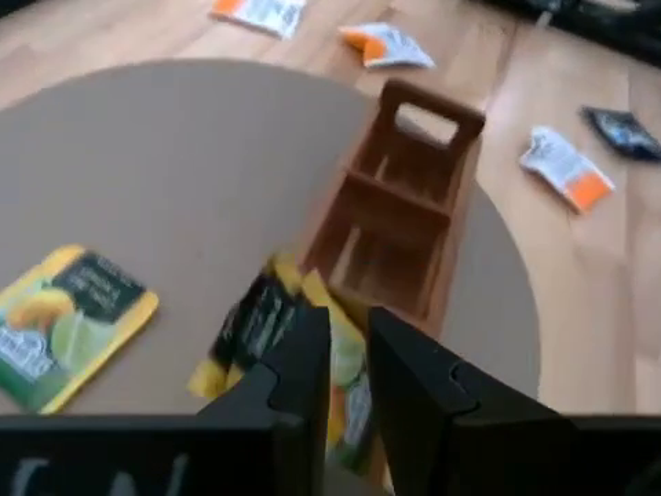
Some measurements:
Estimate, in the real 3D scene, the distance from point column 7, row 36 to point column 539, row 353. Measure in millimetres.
about 448 mm

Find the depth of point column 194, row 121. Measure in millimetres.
about 324 mm

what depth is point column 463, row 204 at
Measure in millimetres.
about 262 mm

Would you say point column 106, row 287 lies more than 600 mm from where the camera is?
no

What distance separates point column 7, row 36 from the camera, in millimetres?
about 337 mm

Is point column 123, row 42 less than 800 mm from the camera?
yes

